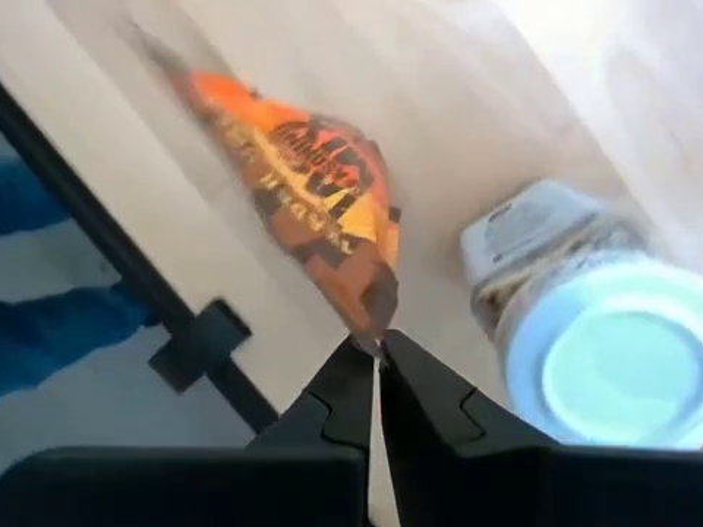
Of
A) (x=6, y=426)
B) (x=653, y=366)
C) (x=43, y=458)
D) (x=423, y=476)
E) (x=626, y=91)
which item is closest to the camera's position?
(x=43, y=458)

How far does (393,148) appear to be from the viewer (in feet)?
0.631

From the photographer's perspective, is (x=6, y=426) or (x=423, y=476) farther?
(x=6, y=426)

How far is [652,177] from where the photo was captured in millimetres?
179

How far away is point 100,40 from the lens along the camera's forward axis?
0.654ft

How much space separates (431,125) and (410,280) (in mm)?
65

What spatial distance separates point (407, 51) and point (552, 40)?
0.168 ft

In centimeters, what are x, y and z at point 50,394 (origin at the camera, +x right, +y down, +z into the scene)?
(-84.4, 36.7, 127.2)

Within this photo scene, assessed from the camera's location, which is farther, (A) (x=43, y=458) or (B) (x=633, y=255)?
(B) (x=633, y=255)

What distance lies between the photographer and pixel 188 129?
0.671 ft

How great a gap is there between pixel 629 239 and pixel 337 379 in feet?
0.244

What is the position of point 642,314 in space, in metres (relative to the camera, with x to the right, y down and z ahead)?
(0.055, 0.010, 0.091)

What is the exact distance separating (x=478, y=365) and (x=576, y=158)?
0.094 meters

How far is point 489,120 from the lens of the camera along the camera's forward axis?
183mm

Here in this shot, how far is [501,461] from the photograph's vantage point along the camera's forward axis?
4.6cm

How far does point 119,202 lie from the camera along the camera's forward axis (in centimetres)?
22.0

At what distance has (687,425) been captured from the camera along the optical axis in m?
0.094
